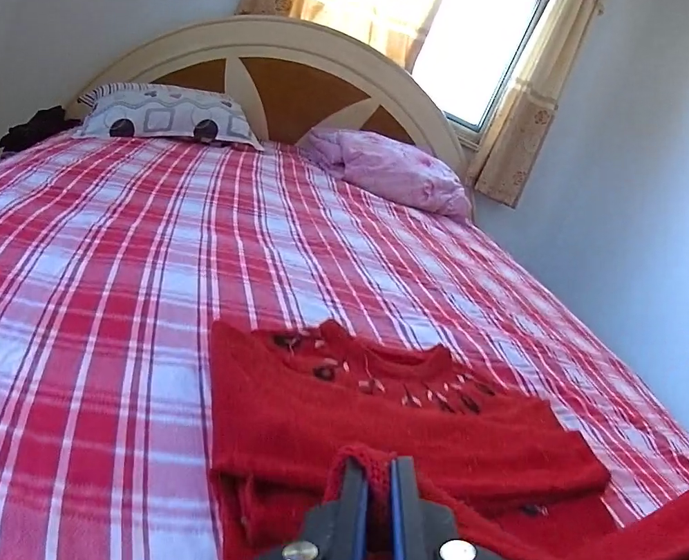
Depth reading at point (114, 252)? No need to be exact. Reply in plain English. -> The depth of point (114, 252) is 45 centimeters.
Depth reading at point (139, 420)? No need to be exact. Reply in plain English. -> The depth of point (139, 420) is 26 centimeters.
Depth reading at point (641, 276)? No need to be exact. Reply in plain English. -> The depth of point (641, 276) is 135 centimeters.
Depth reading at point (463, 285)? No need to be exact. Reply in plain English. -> The depth of point (463, 285) is 79 centimeters.
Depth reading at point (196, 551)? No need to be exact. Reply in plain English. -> The depth of point (196, 551) is 19 centimeters.
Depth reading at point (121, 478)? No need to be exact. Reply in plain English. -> The depth of point (121, 478) is 21 centimeters.
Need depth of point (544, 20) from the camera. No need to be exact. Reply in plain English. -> The depth of point (544, 20) is 149 centimeters.
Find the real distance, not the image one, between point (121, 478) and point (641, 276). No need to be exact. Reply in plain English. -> Between point (121, 478) and point (641, 276), the distance is 172 centimeters.
